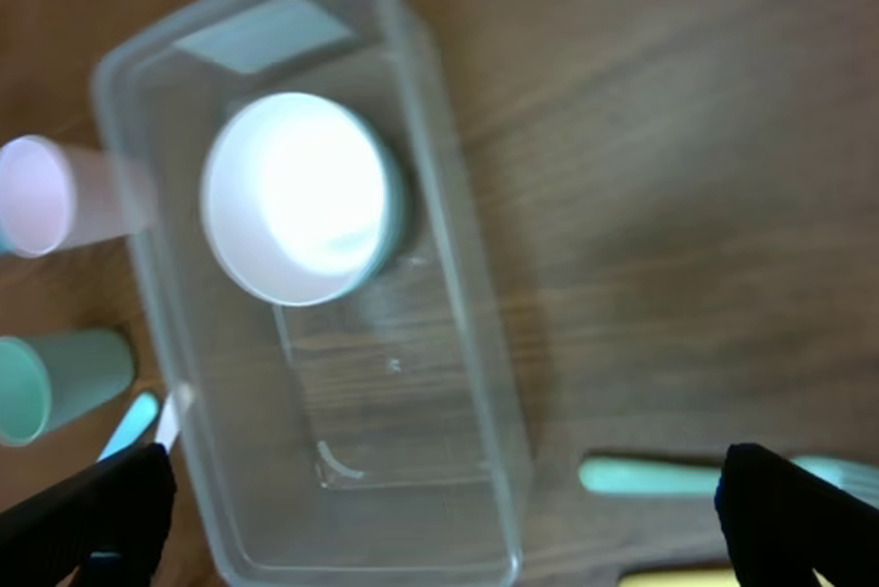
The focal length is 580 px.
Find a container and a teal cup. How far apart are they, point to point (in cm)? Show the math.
Container: pixel (357, 446), depth ≈ 40.9 cm
Teal cup: pixel (45, 376), depth ≈ 39.1 cm
Gap in the image plane ≈ 21.9 cm
Depth gap = 40.9 - 39.1 = 1.8 cm
Total distance = √(gap in the image plane² + depth gap²) = √(21.9² + 1.8²) = 22.0 cm
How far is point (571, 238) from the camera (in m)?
0.34
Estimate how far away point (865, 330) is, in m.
0.30
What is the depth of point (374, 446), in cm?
40.4
